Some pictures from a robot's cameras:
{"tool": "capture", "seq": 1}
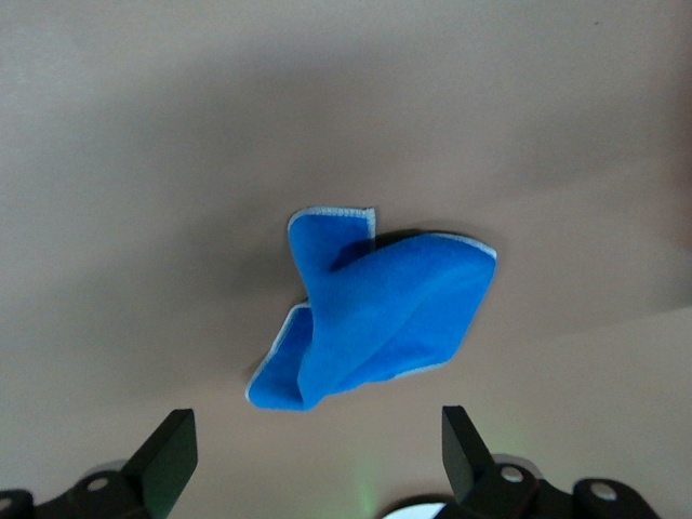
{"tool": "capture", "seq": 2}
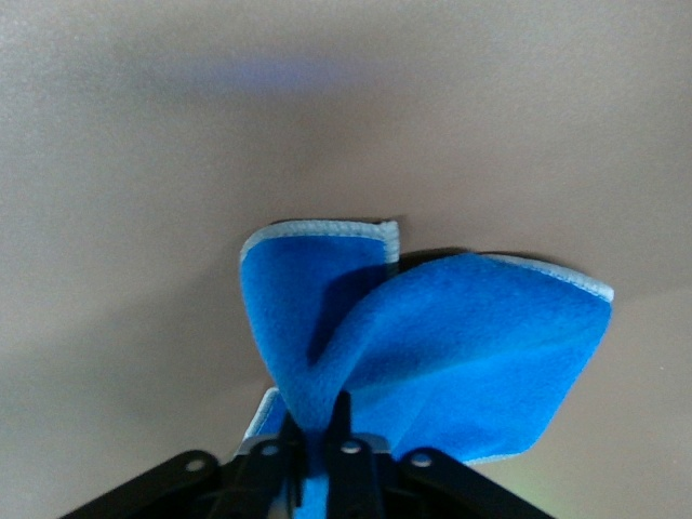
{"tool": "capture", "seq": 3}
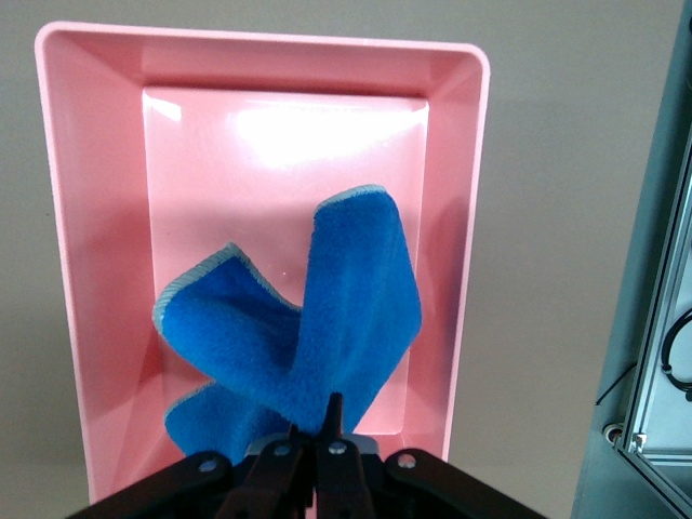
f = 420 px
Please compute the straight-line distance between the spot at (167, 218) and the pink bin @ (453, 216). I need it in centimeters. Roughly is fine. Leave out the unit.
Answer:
23
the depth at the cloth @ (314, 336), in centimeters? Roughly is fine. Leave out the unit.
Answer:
14
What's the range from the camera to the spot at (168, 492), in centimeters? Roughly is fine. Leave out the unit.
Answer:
10
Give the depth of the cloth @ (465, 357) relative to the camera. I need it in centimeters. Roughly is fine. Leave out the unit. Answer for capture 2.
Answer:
17
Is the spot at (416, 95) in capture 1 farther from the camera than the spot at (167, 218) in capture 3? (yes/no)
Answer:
No
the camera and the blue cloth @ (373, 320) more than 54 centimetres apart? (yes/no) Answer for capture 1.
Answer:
No
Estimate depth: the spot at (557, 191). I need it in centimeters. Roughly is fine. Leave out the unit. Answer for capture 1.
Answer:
28
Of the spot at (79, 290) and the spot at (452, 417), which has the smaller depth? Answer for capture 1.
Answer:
spot at (452, 417)
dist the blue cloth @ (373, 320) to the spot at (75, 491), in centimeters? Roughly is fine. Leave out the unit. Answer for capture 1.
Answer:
21
